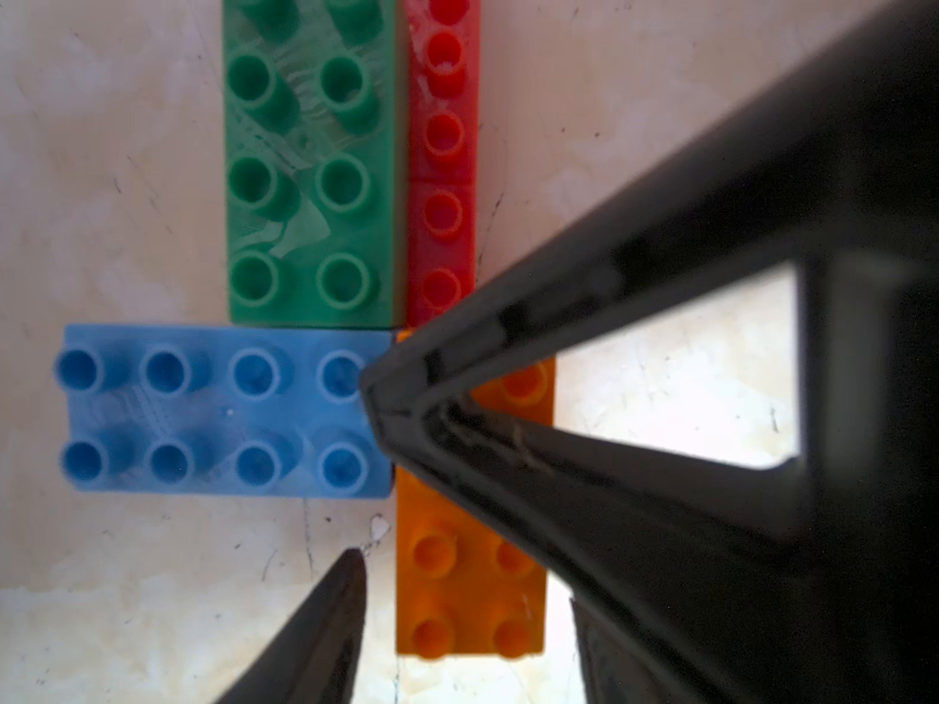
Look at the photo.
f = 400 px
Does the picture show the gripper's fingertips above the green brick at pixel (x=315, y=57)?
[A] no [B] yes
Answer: A
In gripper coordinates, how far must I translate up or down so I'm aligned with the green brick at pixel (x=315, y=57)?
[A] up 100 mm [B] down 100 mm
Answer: A
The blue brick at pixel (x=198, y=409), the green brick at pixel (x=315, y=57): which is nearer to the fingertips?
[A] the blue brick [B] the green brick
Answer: A
